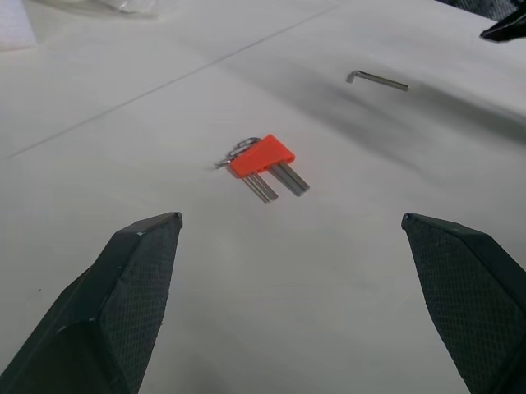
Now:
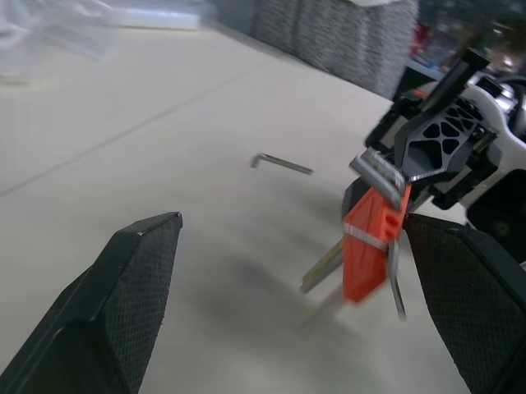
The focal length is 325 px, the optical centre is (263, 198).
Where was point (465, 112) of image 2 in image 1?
out of view
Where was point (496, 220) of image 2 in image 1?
out of view
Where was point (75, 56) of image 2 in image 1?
out of view
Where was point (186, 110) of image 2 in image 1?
[286, 35]
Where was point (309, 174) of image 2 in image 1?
[405, 90]
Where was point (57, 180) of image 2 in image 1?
[184, 86]
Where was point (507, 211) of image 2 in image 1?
out of view
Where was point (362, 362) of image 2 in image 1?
hidden
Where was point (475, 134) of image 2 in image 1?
out of view
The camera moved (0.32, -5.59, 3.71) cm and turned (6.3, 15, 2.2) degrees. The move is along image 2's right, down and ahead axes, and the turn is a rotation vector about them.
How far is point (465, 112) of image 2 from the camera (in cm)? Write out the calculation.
In image 1: out of view, so can't triangulate
Depth by eye ≈ 14.0 cm
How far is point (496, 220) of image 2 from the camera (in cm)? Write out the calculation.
In image 1: out of view, so can't triangulate
Depth by eye ≈ 15.5 cm
